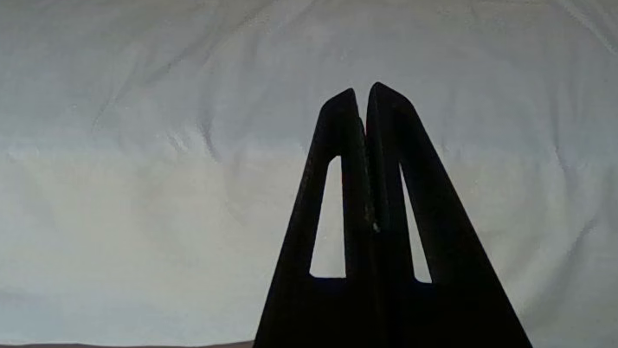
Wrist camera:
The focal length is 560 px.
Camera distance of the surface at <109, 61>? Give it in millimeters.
about 409 mm
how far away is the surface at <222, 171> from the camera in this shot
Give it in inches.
about 15.3 in
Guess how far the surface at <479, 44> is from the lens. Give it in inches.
about 15.8 in
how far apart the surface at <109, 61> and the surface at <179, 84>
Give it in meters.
about 0.060 m
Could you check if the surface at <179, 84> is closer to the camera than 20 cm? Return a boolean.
false
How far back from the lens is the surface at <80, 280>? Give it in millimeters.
about 480 mm
